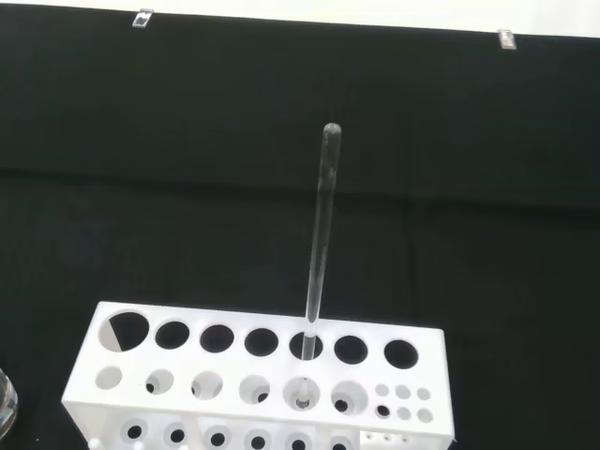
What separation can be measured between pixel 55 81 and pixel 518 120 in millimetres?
550

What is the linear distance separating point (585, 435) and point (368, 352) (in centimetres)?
18.9

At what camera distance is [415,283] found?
0.51m

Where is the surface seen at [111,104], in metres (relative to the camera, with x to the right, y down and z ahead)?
(-0.221, -0.140, 0.667)

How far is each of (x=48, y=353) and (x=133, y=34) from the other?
0.48m

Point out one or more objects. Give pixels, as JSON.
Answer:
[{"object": "glass rod", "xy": [317, 253]}]

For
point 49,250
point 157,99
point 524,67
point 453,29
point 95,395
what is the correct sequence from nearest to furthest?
point 95,395 < point 49,250 < point 157,99 < point 524,67 < point 453,29

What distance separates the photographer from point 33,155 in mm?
605

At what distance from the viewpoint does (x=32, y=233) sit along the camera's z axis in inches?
20.97

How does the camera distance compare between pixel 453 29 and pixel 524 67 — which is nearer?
pixel 524 67

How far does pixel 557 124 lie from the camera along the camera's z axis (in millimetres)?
669

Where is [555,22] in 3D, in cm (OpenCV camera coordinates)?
(38.9, -31.4, 89.0)

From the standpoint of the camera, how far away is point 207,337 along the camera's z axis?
0.37 metres

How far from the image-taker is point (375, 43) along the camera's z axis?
775 mm

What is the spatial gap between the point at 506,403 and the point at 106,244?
36.5 cm

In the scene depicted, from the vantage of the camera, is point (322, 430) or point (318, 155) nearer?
point (322, 430)

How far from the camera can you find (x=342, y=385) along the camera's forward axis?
355 millimetres

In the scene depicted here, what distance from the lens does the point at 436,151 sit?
630mm
